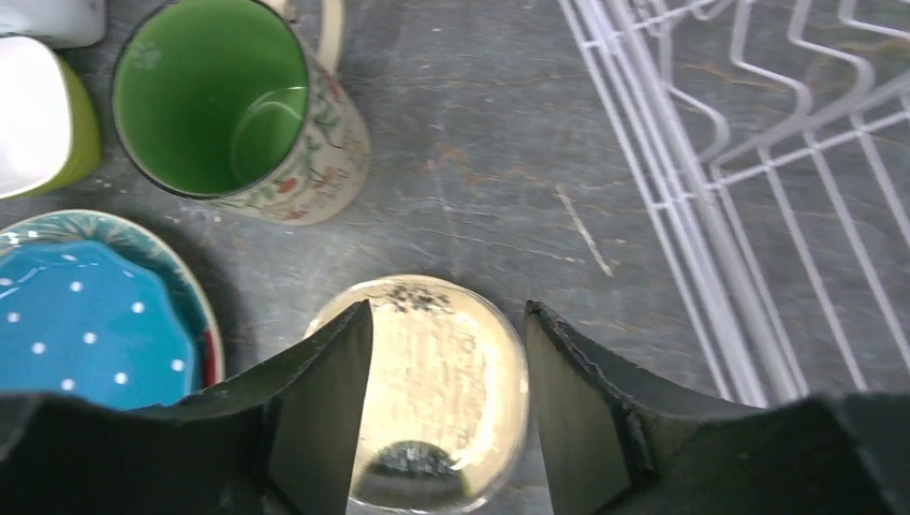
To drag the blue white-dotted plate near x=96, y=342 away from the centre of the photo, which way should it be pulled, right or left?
left
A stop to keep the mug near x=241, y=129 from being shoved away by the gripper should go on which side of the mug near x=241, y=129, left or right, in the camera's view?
left
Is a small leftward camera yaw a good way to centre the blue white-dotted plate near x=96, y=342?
yes
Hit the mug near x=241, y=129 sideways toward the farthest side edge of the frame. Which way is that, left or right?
right
